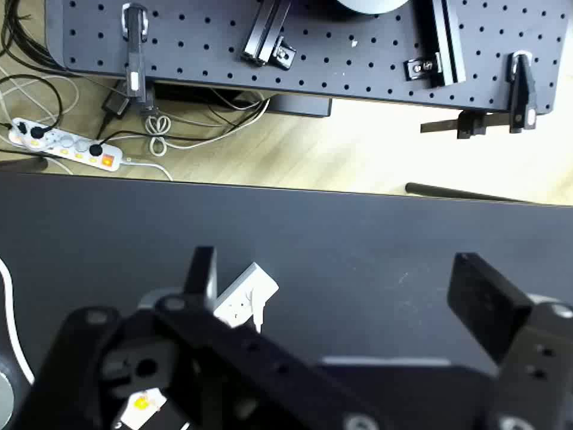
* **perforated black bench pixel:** <334, 66>
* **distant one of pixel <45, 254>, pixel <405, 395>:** Pixel <45, 254>
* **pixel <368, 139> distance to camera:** 1573 mm
